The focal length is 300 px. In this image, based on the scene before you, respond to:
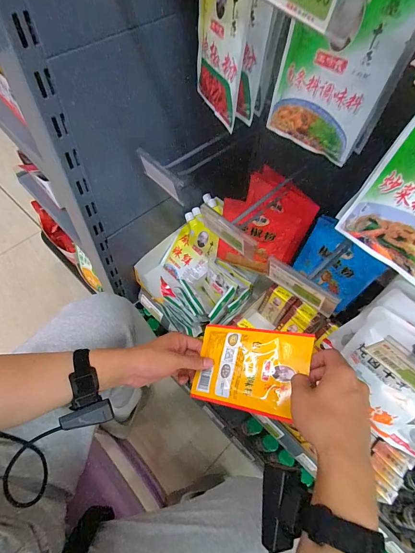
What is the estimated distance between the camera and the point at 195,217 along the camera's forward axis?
751 millimetres

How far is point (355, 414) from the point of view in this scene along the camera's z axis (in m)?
0.28

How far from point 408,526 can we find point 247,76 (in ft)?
2.46

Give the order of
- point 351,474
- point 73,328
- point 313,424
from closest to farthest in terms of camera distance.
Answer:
1. point 351,474
2. point 313,424
3. point 73,328

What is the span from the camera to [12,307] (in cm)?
117.6

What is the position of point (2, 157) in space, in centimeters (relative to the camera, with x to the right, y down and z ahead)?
(-106.6, -60.1, 157.9)

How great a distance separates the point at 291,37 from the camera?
334 millimetres

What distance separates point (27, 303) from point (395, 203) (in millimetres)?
1297

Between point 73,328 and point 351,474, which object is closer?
point 351,474

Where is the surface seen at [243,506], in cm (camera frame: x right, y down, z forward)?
(4.7, 31.1, 37.0)

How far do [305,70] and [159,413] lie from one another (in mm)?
962

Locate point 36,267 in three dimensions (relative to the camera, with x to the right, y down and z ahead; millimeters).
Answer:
(-717, -27, 1228)

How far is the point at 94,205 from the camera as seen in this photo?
0.54 m

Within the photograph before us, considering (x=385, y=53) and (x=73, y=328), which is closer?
(x=385, y=53)

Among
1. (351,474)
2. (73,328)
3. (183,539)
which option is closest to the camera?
(351,474)

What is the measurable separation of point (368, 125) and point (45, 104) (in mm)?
383

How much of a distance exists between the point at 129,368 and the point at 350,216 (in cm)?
33.8

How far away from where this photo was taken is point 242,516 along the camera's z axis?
1.174ft

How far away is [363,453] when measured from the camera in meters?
0.26

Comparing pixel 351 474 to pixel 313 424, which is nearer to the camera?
pixel 351 474

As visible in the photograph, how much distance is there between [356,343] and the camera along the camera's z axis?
427mm

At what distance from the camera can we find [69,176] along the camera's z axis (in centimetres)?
48.3

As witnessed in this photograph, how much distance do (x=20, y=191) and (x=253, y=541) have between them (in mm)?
1630
